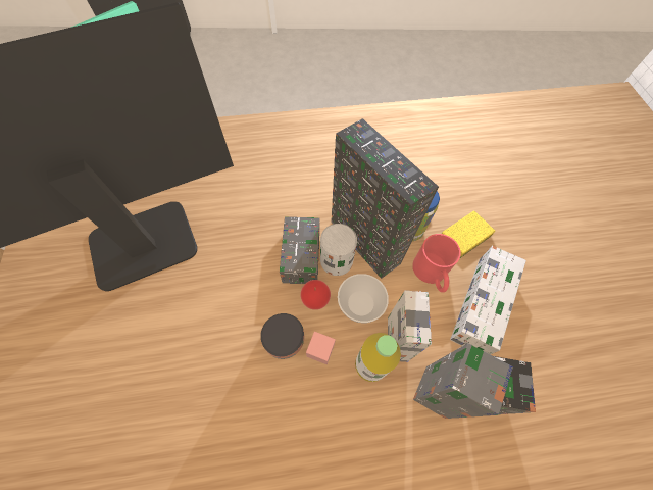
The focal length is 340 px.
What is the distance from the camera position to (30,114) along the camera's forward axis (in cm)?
47.1

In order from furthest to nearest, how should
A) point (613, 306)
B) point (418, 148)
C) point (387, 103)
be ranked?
point (387, 103), point (418, 148), point (613, 306)

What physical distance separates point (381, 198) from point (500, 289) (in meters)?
0.33

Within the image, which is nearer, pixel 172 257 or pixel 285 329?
pixel 285 329

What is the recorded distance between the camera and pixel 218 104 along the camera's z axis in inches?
88.31

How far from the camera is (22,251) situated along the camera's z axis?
30.97 inches

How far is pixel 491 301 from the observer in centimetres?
67.5

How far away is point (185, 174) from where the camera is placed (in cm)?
67.9

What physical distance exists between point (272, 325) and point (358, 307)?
7.23 inches

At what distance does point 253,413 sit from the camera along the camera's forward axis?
63.9 cm

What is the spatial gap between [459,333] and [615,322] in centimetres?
36.7

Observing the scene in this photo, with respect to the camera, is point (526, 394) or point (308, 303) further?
point (308, 303)

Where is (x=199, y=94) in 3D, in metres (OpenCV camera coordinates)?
(-0.206, -0.244, 0.558)

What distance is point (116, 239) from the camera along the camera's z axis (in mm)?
703

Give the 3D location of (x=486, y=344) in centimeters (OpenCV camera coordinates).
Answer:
(29.7, 18.5, 64.0)

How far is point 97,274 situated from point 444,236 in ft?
2.47

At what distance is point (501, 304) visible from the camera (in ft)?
2.21
